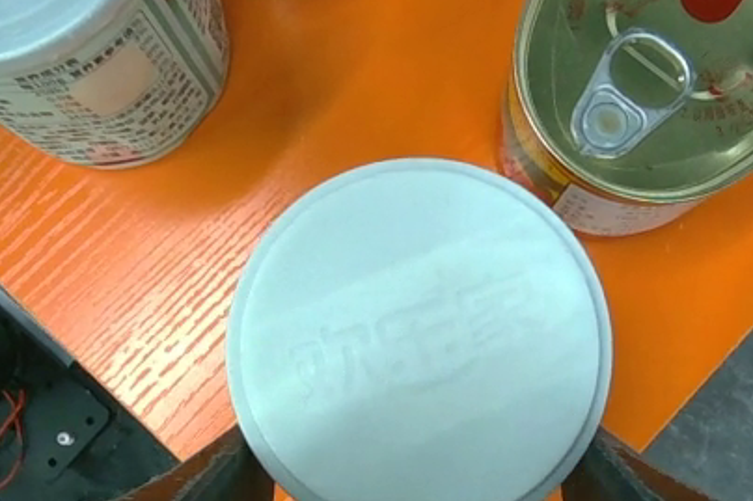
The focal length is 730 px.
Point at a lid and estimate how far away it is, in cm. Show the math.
Pixel: (418, 332)
Opposite edges: (228, 351), (610, 351)
Size in the image = 610 - 228 = 382 px
Actual size: about 6.4 cm
Depth = focal length * actual size / size in the image = 730 * 6.4 / 382 = 12.2 cm
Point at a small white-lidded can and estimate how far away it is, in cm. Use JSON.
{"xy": [71, 21], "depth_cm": 12.9}
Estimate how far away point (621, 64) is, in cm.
15.9
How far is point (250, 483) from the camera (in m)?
0.13
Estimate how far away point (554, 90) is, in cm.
15.8
